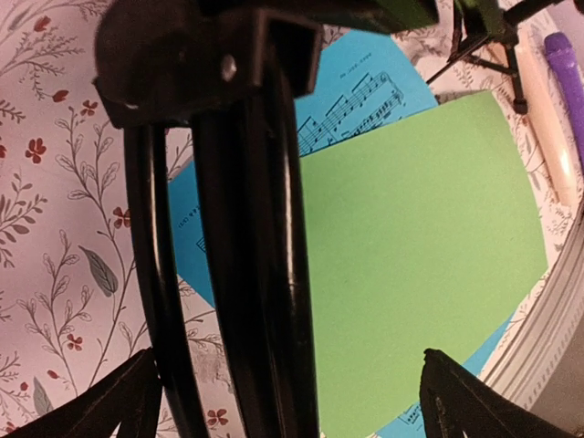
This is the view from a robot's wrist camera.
Q: Can you tell how far the spot at column 504, row 162 is from the camera in centimeters? A rough figure will do. Spell it out.
A: twenty-five centimetres
Q: From the camera's point of view, is the spot at column 344, row 212 more than 10 centimetres away? True or false?
A: true
Q: I need to know: is the spot at column 432, row 347 nearer the camera than the spot at column 42, row 162 is? True or false?
A: false
Q: How much depth separates the spot at column 183, row 249 from the spot at column 525, row 298 in centimeters? A rough figure will do. Spell it out.
A: eight centimetres
Q: How far would I have to move to get from the spot at column 344, row 212 to the spot at column 432, row 347 in a straight line in centimeters? A rough figure will do. Spell it out.
A: thirteen centimetres
Q: Quick one: depth of the spot at column 72, row 301 in centimeters? A rough figure will do. Spell it out.
A: fifteen centimetres
